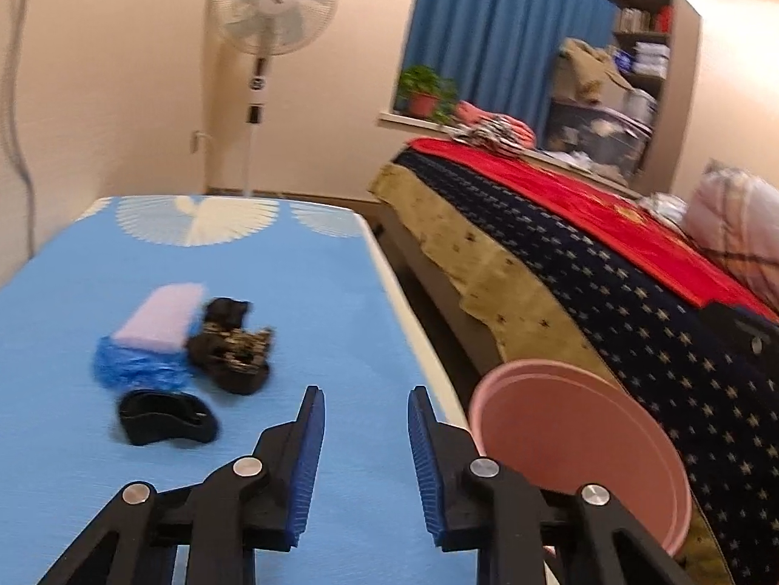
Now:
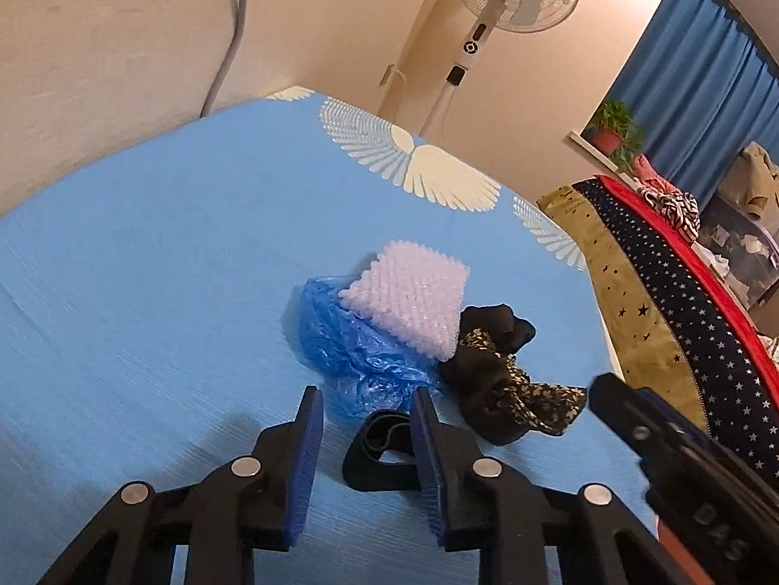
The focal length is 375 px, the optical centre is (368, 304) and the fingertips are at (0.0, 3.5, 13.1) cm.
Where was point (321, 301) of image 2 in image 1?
[103, 348]
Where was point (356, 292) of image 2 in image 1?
[121, 333]
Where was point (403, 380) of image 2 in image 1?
[152, 373]
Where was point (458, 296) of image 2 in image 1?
[196, 305]
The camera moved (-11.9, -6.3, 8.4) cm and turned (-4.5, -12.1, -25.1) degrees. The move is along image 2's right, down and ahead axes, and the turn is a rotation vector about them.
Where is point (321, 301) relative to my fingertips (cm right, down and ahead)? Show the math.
Match in image 1: (103, 348)
Lens distortion: too large to triangulate
Depth ≈ 18.4 cm
Right of the camera = (x − centre x) × depth ÷ focal length = (321 − 368) × 18.4 ÷ 375 = -2.3 cm
Down from the camera = (y − centre y) × depth ÷ focal length = (301 − 304) × 18.4 ÷ 375 = -0.1 cm
From the fingertips = (right, down, depth) − fingertips = (-2.3, -0.1, 18.4) − (0.0, 3.5, 13.1) = (-2.3, -3.6, 5.3) cm
If I closed now, would that point be between the fingertips? no
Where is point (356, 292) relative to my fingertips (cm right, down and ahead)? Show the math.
Match in image 1: (121, 333)
Lens distortion: too large to triangulate
Depth ≈ 19.1 cm
Right of the camera = (x − centre x) × depth ÷ focal length = (356 − 368) × 19.1 ÷ 375 = -0.6 cm
Down from the camera = (y − centre y) × depth ÷ focal length = (292 − 304) × 19.1 ÷ 375 = -0.6 cm
From the fingertips = (right, down, depth) − fingertips = (-0.6, -0.6, 19.1) − (0.0, 3.5, 13.1) = (-0.6, -4.1, 6.0) cm
If I closed now, would that point be between the fingertips? no
